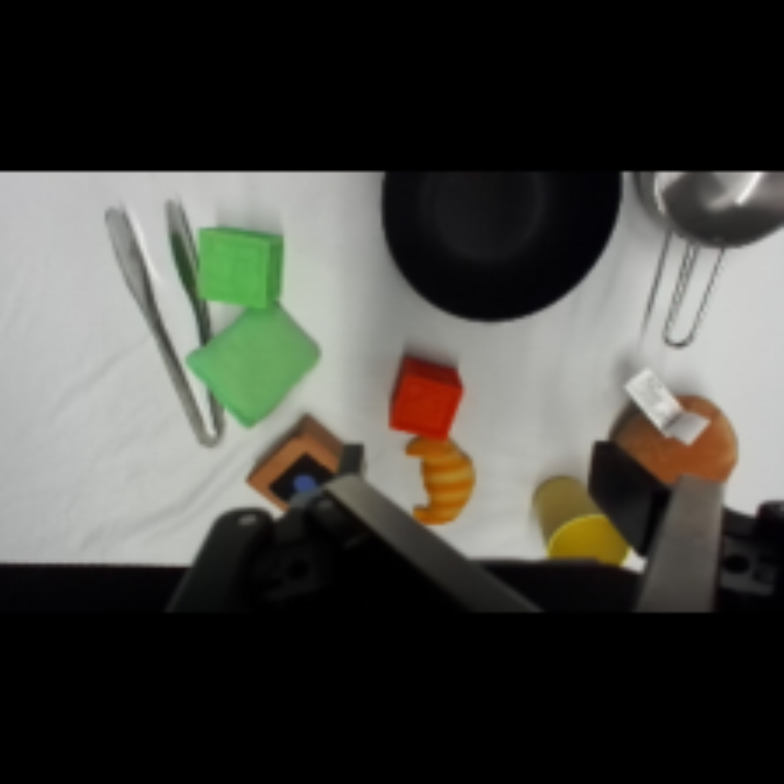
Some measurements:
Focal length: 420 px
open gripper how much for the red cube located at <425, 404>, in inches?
It's about 2.3 in across.
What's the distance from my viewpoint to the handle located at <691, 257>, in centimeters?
It's 38.6 cm away.
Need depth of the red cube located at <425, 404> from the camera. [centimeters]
39.3 cm or so.
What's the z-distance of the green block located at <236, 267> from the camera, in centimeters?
Looks like 34.7 cm.
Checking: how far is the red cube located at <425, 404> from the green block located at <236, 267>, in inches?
Roughly 7.9 in.
